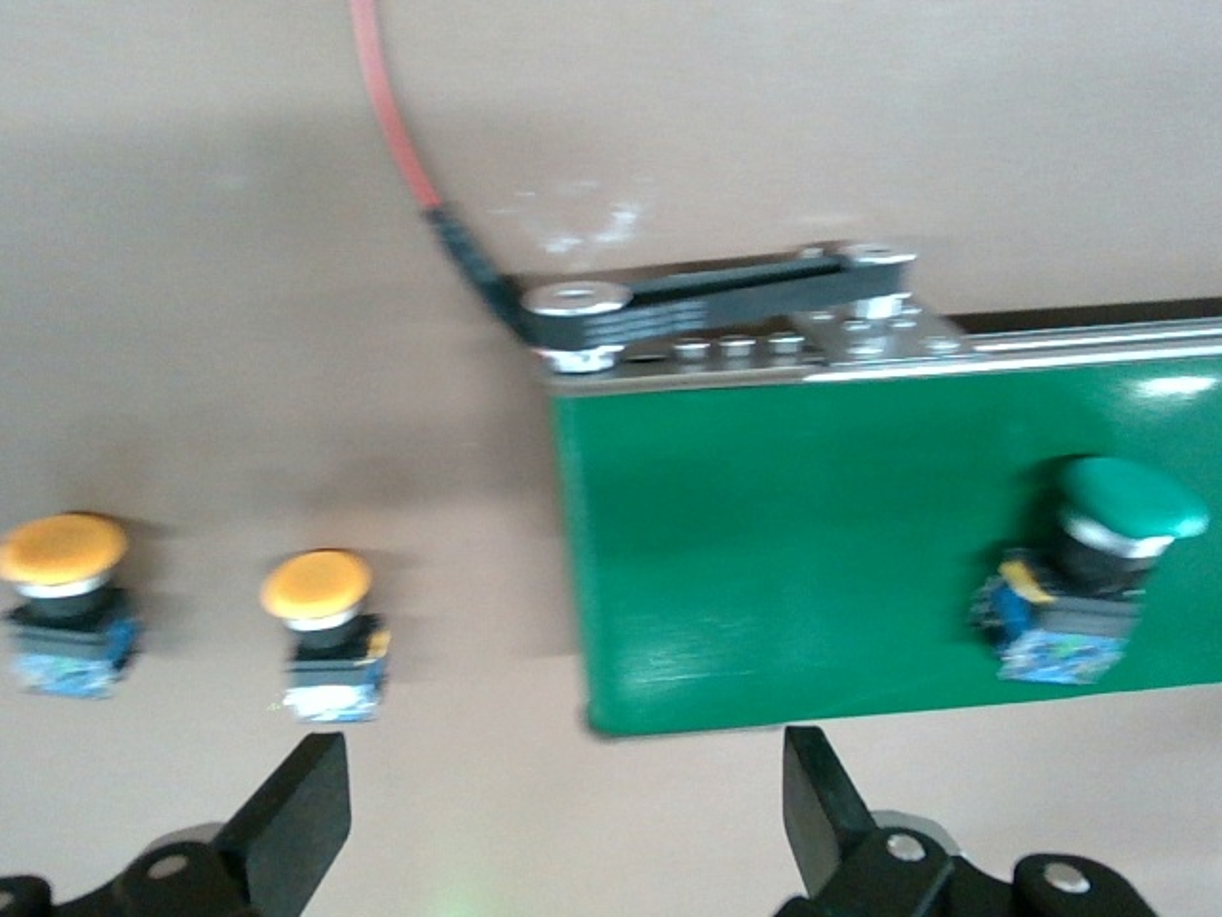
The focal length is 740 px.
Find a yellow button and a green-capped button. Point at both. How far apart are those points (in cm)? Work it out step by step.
Yellow button: at (319, 583), depth ≈ 30.9 cm
Green-capped button: at (1131, 497), depth ≈ 23.2 cm
Offset across the image ≈ 29.0 cm
Depth offset = 30.9 - 23.2 = 7.7 cm
Total distance = sqrt(offset across the image^2 + depth offset^2) = sqrt(29.0^2 + 7.7^2) = 30.0 cm
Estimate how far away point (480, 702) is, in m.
0.380
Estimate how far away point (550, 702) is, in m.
0.383
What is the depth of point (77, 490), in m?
0.304
